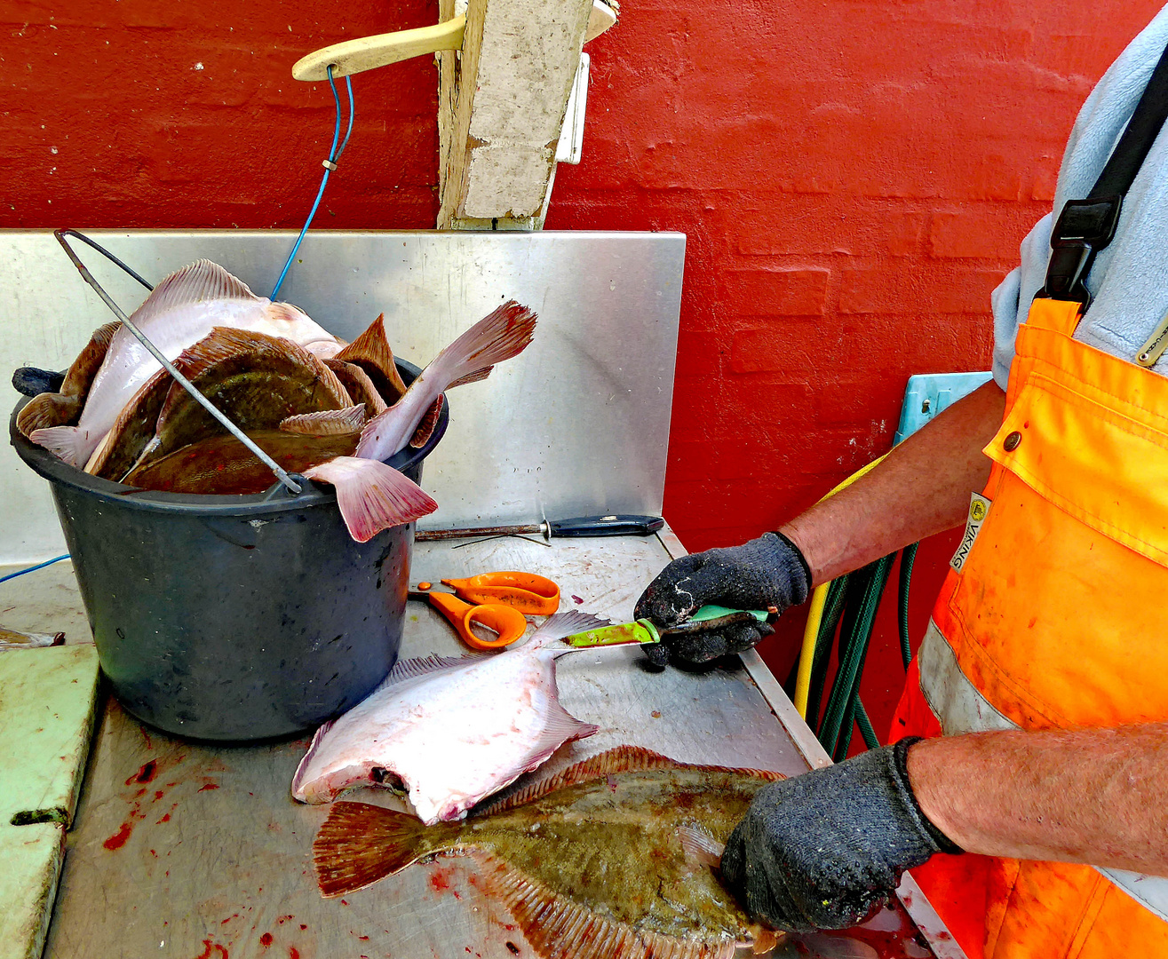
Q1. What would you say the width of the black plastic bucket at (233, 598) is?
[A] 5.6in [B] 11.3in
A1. B

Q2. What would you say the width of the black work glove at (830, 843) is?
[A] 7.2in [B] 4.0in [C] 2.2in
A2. B

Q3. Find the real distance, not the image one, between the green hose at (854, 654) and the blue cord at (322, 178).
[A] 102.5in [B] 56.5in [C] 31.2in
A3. C

